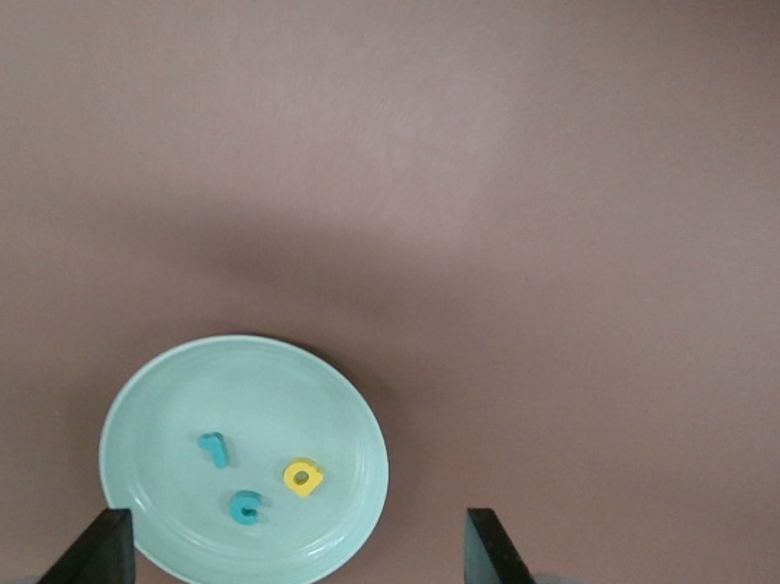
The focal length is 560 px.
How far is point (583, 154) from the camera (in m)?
0.358
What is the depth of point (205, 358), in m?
0.381
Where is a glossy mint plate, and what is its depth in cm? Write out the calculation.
Pixel: (279, 406)
Edge pixels: (100, 465), (387, 465)
Apparent size = 387 - 100 = 287 px
Physical size ≈ 19.7 cm
Depth = focal length * physical size / apparent size = 560 * 19.7 / 287 = 38.4 cm
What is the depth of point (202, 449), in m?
0.403
